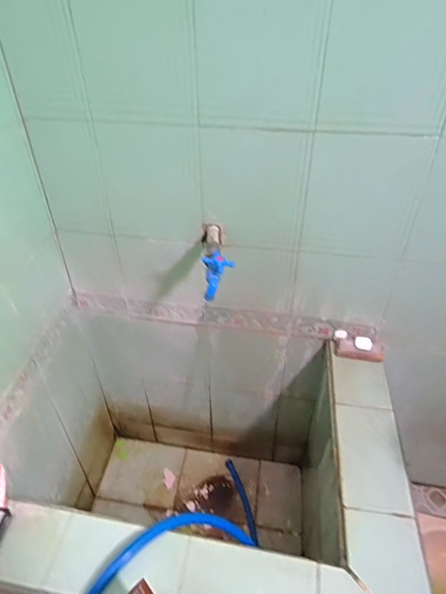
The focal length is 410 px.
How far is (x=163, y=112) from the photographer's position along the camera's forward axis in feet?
2.359

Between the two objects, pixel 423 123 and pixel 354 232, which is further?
pixel 354 232

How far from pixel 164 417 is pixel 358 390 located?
2.388ft

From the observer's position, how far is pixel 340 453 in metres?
0.817

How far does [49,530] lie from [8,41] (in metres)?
0.833

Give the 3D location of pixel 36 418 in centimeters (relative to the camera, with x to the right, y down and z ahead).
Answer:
(-43.4, 28.0, 98.2)

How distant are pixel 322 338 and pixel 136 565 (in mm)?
605

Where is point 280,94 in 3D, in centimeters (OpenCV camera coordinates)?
(9.5, -33.5, 66.0)

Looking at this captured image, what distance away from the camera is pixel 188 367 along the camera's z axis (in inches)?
46.98

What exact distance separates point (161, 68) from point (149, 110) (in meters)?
0.077

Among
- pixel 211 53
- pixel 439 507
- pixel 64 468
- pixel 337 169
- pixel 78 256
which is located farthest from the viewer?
pixel 439 507

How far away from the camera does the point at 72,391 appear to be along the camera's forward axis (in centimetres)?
116.6

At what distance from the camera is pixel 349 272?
2.938ft

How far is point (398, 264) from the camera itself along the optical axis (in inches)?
34.19

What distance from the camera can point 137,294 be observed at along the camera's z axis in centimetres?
102.4

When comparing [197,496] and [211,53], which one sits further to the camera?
[197,496]

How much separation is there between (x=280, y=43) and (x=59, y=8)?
0.367 metres

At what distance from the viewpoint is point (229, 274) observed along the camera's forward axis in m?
0.923

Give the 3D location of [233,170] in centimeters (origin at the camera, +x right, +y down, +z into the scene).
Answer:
(2.0, -24.3, 77.1)

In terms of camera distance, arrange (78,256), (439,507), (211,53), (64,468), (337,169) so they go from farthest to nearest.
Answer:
(439,507)
(64,468)
(78,256)
(337,169)
(211,53)

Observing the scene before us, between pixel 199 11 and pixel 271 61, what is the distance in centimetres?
13.4

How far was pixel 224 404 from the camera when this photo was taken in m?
1.288

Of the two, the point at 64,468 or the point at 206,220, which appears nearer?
the point at 206,220
